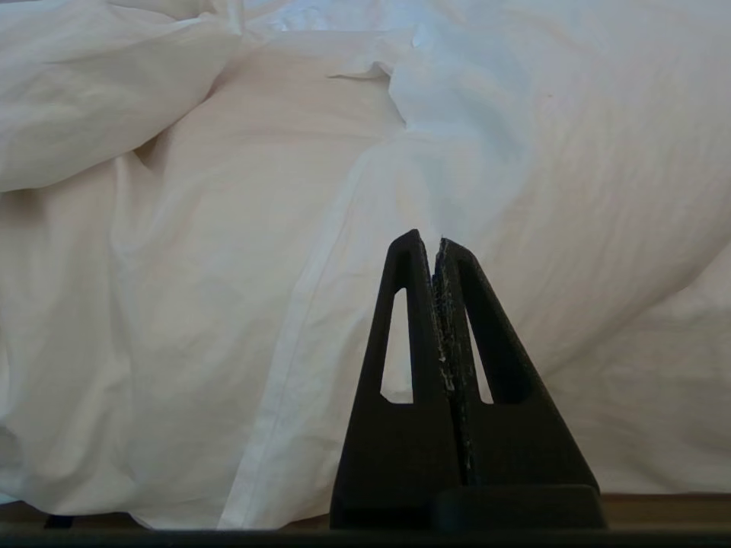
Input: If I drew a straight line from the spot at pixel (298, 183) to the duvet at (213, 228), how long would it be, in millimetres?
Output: That's roughly 62 millimetres.
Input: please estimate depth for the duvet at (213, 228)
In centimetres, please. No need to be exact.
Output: 31 centimetres from the camera.
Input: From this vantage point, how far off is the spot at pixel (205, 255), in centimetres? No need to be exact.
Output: The camera is 31 centimetres from the spot at pixel (205, 255).
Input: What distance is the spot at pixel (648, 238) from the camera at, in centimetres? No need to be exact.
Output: Estimated at 28 centimetres.
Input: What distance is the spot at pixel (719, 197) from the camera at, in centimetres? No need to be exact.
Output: 29 centimetres.
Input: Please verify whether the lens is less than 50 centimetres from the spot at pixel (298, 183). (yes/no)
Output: Yes.
